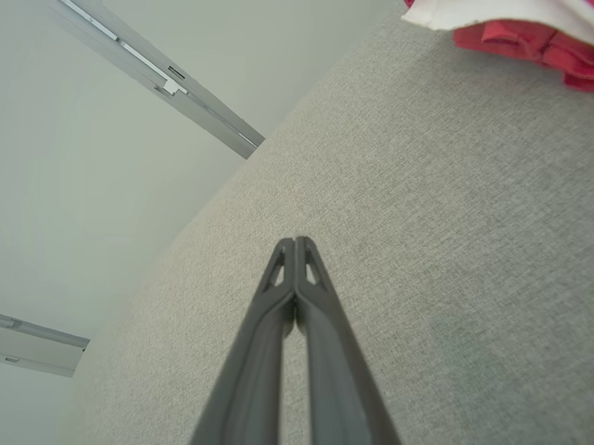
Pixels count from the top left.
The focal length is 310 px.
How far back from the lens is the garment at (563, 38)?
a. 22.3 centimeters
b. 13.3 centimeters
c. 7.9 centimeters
b. 13.3 centimeters
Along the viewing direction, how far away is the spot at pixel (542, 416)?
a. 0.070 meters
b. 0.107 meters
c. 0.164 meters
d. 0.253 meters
b. 0.107 meters
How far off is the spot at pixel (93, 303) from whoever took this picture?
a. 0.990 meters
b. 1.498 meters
a. 0.990 meters
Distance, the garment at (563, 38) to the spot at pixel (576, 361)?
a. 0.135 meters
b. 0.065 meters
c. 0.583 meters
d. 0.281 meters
a. 0.135 meters
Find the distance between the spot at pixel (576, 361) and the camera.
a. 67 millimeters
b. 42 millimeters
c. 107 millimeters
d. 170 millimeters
c. 107 millimeters
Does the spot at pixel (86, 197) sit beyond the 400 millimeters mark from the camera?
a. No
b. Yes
b. Yes
